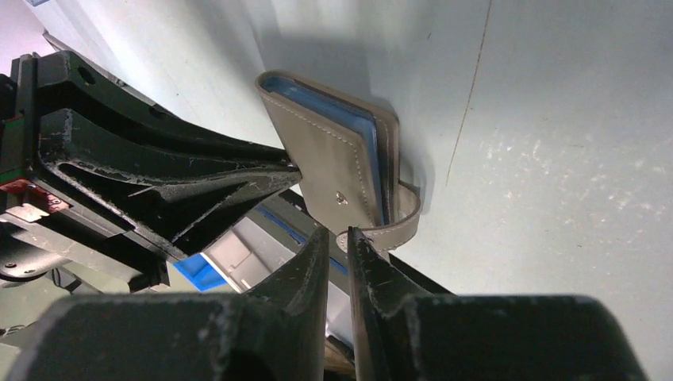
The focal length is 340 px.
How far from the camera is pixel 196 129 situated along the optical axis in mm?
176

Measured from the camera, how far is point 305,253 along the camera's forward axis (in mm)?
107

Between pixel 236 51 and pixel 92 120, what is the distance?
79mm

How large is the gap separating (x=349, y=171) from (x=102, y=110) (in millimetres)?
105

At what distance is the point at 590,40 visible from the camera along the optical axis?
3.01 inches

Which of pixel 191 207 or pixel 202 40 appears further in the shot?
pixel 202 40

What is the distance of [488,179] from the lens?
4.95 inches

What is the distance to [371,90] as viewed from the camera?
0.443 ft

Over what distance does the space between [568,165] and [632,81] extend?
0.029 meters

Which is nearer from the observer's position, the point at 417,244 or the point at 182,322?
the point at 182,322

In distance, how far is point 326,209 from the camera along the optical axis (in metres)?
0.200

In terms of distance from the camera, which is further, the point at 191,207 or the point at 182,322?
the point at 191,207

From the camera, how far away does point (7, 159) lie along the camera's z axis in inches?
4.34

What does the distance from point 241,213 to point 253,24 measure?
103 mm

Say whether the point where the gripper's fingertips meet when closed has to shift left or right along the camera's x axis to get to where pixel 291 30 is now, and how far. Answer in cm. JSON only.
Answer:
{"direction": "left", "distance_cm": 2.0}

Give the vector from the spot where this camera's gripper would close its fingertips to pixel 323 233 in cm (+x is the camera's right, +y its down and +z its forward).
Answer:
(-0.6, -0.1, -1.8)

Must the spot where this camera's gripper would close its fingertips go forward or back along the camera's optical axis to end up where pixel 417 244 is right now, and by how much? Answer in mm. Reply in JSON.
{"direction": "forward", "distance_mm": 47}

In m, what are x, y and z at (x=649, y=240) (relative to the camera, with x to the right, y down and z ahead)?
(0.091, 0.014, 0.099)

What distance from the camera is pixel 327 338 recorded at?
2.139 ft

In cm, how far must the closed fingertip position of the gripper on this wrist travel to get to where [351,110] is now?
5.2

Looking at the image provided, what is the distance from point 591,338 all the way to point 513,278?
139mm

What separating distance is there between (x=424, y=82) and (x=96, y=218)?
0.443 feet

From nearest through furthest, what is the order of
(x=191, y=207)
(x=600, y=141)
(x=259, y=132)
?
(x=600, y=141) < (x=191, y=207) < (x=259, y=132)

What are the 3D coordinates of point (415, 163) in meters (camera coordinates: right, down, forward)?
(0.033, -0.013, 0.148)

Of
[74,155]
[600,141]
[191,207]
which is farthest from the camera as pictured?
[191,207]

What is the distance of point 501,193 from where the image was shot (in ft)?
0.412

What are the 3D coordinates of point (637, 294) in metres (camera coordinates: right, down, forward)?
(0.102, 0.035, 0.115)
